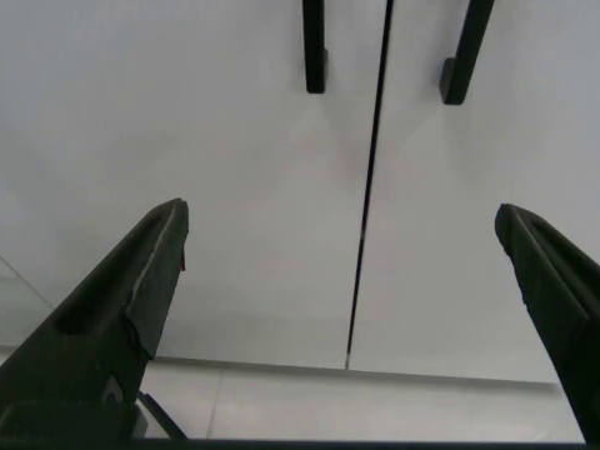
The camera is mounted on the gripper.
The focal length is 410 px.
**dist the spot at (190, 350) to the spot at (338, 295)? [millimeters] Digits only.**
276

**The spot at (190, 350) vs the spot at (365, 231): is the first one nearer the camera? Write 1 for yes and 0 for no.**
0

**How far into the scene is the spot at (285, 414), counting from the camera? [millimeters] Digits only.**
620

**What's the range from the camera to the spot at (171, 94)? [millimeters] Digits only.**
264

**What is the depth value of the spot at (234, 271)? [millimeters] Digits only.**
419

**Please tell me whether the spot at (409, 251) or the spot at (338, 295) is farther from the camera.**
spot at (338, 295)

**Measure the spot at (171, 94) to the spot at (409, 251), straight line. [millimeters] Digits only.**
233

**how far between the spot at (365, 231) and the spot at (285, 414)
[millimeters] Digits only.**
396

